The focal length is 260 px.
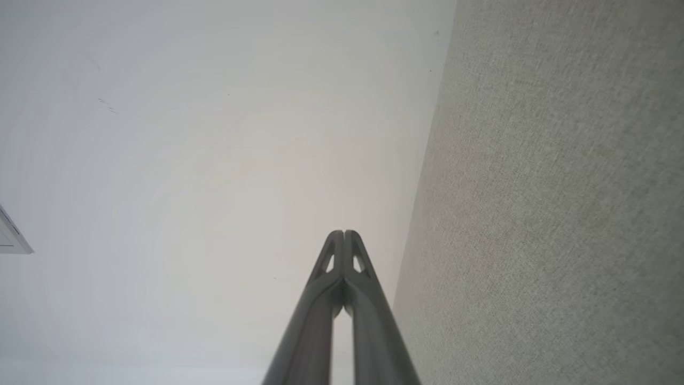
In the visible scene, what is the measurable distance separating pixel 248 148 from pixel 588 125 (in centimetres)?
59.4

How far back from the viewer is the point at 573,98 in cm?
13.2

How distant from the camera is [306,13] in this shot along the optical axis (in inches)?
19.49

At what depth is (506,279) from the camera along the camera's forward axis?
7.09 inches

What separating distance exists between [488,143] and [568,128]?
2.60 inches

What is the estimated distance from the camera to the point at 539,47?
0.504 feet

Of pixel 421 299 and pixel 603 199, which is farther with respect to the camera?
pixel 421 299

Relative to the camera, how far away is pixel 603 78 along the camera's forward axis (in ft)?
0.38

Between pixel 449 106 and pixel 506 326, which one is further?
pixel 449 106

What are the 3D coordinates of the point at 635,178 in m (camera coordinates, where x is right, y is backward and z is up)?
(0.125, -0.106, 0.014)

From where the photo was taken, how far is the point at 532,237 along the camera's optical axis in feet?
0.52

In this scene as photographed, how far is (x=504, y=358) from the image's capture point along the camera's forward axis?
18.2 cm

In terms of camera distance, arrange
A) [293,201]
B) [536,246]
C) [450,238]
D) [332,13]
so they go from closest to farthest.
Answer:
[536,246], [450,238], [332,13], [293,201]

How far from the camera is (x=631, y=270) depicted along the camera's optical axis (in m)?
0.11

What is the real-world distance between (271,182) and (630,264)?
621mm

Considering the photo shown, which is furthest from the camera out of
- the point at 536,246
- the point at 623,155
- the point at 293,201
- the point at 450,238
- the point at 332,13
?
the point at 293,201

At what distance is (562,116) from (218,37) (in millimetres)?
581

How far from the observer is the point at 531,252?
15.9cm

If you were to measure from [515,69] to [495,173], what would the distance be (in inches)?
2.75

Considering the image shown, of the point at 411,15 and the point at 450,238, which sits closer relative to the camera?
the point at 450,238

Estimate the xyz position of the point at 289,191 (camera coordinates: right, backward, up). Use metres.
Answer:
(-0.130, -0.661, 0.050)

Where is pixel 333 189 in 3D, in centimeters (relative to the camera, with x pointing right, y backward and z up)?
(-1.9, -66.4, 5.7)

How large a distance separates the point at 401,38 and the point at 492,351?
55.7 centimetres
